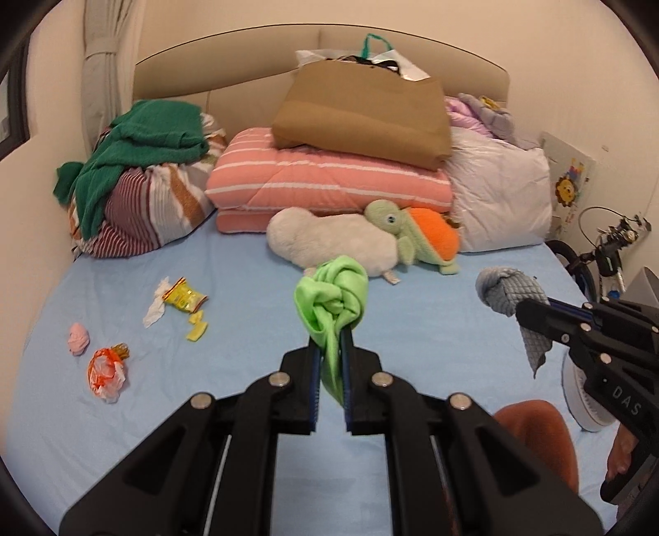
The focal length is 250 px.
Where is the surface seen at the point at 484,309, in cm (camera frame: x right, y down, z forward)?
(33.5, 9.2, 47.7)

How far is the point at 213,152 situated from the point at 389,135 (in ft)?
1.714

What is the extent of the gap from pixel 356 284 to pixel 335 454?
29.7 cm

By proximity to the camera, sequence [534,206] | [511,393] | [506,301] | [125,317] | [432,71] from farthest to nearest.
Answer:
[432,71]
[534,206]
[125,317]
[511,393]
[506,301]

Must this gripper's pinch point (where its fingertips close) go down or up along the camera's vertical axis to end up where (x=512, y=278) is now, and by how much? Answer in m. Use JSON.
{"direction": "up", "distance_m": 0.028}

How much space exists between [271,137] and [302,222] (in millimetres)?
303

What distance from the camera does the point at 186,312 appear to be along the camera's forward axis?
44.3 centimetres

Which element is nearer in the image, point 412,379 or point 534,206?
point 412,379

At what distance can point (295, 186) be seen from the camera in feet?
1.727

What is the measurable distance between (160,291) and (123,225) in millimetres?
255

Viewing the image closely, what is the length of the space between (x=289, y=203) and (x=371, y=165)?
20.6cm

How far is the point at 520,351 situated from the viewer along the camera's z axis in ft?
1.296

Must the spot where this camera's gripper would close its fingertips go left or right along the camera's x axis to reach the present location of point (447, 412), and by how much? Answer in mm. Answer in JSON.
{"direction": "right", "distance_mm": 36}

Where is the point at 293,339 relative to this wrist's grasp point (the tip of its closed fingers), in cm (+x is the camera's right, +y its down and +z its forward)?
(-6.5, 8.7, 28.7)

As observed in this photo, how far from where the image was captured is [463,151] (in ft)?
1.751

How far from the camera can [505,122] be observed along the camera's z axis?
50.7cm

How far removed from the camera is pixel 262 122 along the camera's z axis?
2.721 feet

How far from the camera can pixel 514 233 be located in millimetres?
580

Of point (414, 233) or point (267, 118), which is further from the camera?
point (267, 118)

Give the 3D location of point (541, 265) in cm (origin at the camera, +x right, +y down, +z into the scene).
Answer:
(67.4, -0.7, 60.3)

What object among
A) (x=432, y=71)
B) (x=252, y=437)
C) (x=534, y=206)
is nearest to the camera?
(x=252, y=437)

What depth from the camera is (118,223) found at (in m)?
0.493

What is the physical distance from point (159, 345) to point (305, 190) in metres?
0.441

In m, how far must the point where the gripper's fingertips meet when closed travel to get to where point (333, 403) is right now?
0.265

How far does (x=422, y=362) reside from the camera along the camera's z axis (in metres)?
0.390

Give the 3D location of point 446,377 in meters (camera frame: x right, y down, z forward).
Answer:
(0.194, 0.186, 0.367)

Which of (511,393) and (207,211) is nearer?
(511,393)
